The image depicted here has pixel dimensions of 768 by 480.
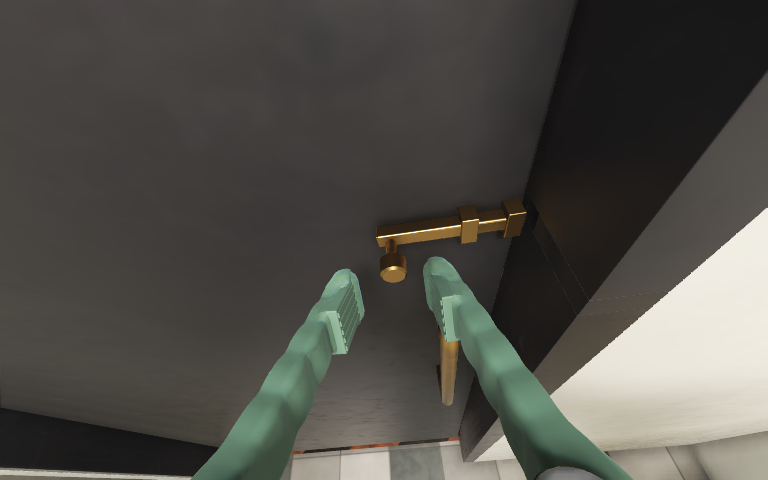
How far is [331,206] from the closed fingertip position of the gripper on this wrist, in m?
0.07

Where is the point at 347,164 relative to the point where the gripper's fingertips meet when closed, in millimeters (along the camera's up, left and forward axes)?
(74, 27, 1)

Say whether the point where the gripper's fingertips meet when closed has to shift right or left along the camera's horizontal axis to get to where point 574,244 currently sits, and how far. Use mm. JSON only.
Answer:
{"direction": "right", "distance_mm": 98}

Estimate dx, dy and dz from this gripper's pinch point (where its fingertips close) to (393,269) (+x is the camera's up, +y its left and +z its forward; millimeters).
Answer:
(11, -1, 12)

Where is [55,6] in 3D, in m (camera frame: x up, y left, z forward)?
(0.091, 0.127, 0.114)

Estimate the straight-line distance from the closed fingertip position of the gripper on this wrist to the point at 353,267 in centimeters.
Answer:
8.7

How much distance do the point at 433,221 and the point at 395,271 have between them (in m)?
0.05

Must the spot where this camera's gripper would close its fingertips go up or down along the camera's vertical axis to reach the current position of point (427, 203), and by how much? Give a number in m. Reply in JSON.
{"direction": "up", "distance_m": 0.055}

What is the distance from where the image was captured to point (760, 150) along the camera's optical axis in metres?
0.09

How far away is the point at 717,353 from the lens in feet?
0.77

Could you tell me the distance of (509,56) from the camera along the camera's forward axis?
5.34 inches

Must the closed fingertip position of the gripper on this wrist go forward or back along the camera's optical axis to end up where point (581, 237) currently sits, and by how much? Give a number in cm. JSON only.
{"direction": "back", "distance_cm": 2.3}

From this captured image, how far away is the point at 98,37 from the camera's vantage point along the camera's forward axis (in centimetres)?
12.2

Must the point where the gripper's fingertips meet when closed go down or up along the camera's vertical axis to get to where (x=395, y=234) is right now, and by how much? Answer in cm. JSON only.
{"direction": "up", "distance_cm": 3.3}

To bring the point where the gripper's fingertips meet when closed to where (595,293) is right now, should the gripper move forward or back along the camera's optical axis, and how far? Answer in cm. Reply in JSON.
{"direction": "back", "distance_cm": 2.8}

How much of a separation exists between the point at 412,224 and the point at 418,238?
0.01 m

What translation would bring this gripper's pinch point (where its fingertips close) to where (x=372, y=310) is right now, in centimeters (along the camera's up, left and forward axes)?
(-4.7, 1.8, 14.2)

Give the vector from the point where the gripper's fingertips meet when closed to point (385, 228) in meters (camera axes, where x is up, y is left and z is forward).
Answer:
(0.038, 0.004, 0.038)

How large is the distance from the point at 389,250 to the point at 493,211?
0.08m

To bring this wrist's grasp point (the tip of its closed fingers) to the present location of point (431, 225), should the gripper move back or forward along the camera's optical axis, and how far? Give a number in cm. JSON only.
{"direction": "forward", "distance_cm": 3.3}
